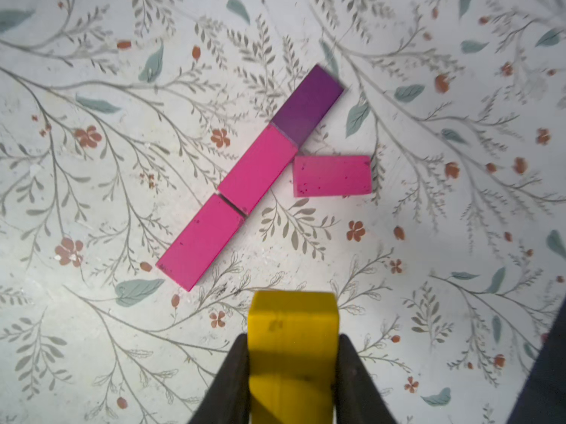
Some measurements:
<question>How wide do my fingers need to spread to hold the slanted pink block @ <270, 152>? Reply in plain English.</question>
<answer>28mm wide.</answer>
<question>How much length does the angled pink block @ <323, 176> have? Reply in plain English.</question>
<answer>I'd say 63mm.</answer>
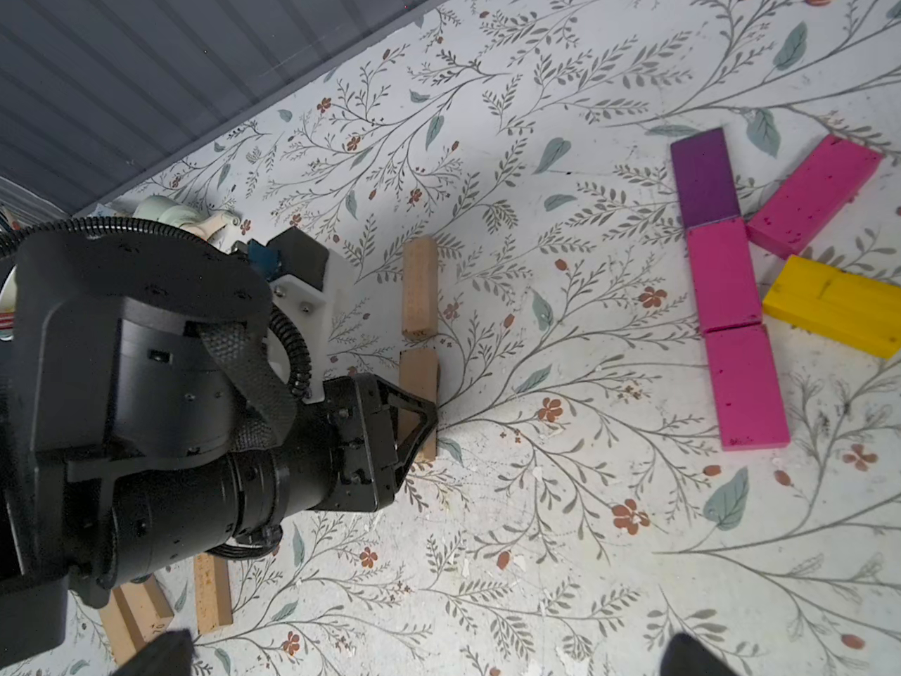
<question>How much length does the stamped block @ <719, 247> have? Reply in plain English.</question>
<answer>I'd say 60mm.</answer>
